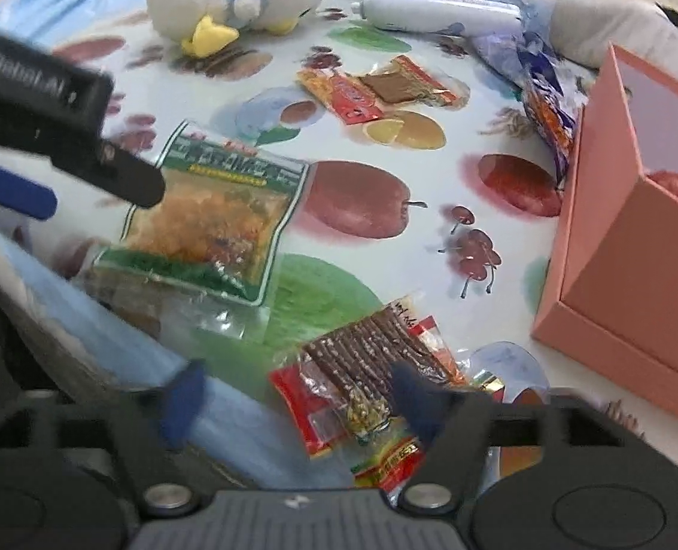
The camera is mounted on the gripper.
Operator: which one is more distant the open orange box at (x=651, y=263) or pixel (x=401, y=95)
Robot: Pixel (x=401, y=95).
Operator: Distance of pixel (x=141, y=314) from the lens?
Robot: 22.6 centimetres.
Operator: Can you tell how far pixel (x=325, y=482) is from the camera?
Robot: 18.2 centimetres.
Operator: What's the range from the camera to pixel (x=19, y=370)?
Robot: 30.6 centimetres.
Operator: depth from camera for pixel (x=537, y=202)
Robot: 34.2 centimetres.
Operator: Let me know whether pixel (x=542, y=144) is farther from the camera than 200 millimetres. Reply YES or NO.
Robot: YES.
